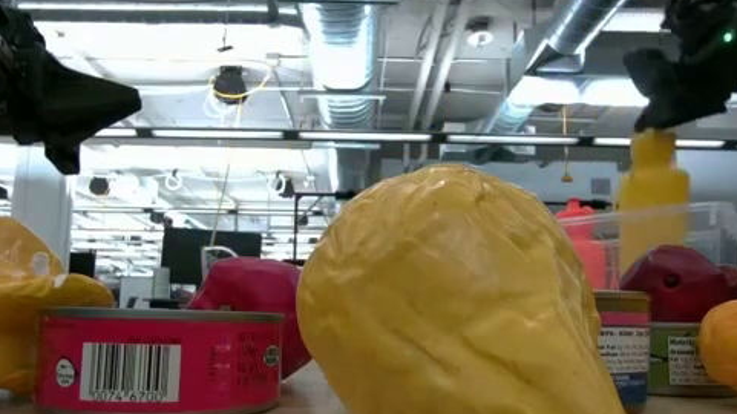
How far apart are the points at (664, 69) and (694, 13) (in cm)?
7.3
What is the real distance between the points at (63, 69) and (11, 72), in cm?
4.0
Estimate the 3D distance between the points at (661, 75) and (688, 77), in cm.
5.7
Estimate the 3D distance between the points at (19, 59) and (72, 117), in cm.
5.3
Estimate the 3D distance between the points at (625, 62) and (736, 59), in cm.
9.3
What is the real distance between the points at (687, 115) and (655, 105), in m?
0.091
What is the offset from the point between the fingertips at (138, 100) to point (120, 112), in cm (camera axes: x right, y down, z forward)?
-1.6, 1.1, -0.1
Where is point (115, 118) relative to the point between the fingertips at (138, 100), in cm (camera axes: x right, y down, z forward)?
-2.0, 1.7, -0.1
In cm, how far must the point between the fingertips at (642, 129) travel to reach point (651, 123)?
3.3
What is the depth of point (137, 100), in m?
0.434
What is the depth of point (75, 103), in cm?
40.8
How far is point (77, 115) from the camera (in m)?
0.414
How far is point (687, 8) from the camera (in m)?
0.498
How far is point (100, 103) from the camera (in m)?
0.418
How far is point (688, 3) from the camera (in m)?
0.496
